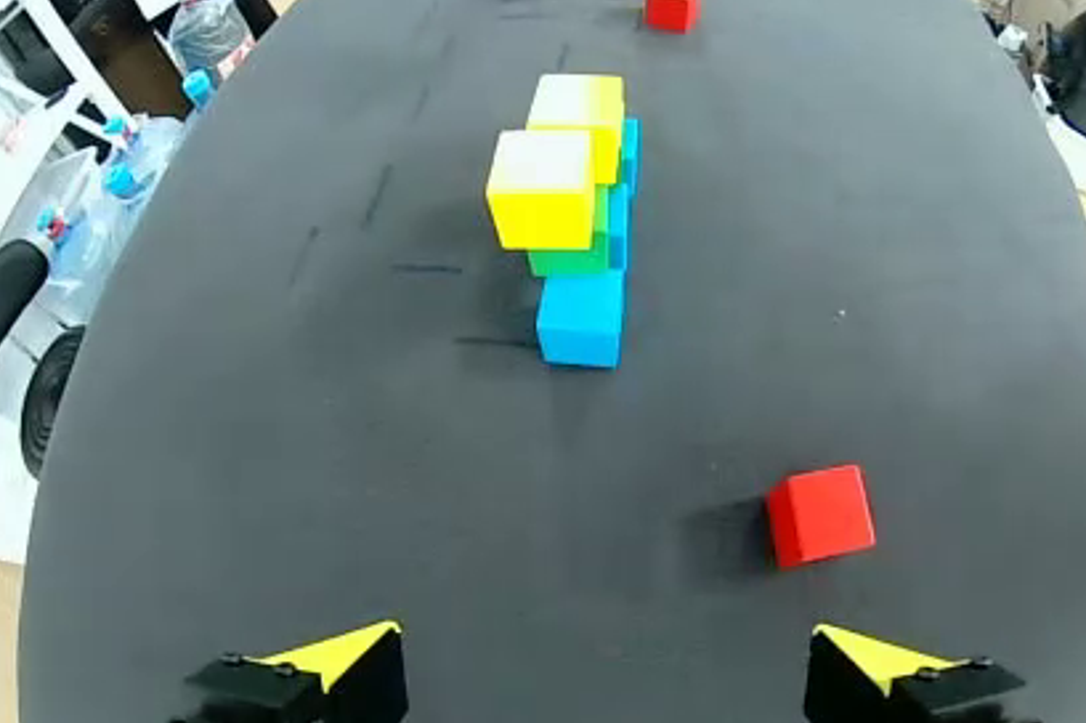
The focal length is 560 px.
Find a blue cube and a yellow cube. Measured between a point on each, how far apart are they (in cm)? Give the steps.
Blue cube: at (582, 312), depth ≈ 20.8 cm
Yellow cube: at (540, 190), depth ≈ 15.7 cm
Difference in the image plane ≈ 3.0 cm
Depth difference = 20.8 − 15.7 = 5.1 cm
Straight-line distance = √(difference in the image plane² + depth difference²) = √(3.0² + 5.1²) = 5.9 cm
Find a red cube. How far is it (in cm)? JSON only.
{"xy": [819, 511], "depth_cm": 18.6}
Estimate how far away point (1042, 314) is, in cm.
24.3
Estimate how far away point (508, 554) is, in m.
0.212
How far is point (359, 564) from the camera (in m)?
0.210
